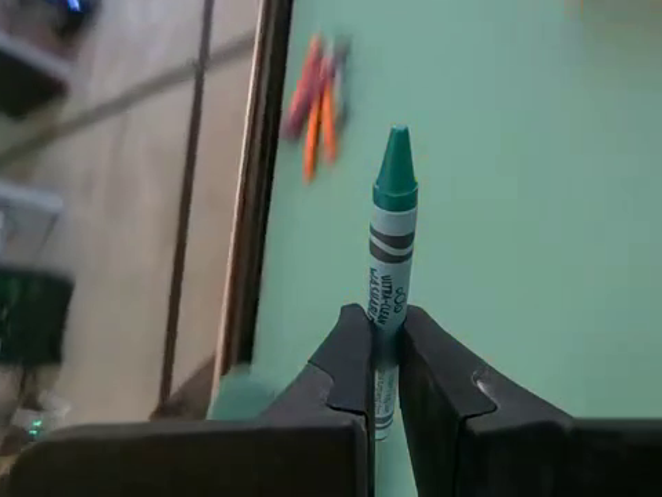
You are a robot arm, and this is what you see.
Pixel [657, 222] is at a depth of 8.3 inches.
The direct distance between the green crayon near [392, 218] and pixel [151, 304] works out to 71.5 inches.
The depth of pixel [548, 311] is 9.1 inches.
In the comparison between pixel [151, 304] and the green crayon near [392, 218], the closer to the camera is the green crayon near [392, 218].
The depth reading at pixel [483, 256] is 10.1 inches.
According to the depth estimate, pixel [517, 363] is 9.3 inches from the camera.
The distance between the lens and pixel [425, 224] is 11.2 inches.
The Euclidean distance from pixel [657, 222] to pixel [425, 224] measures 4.8 inches.
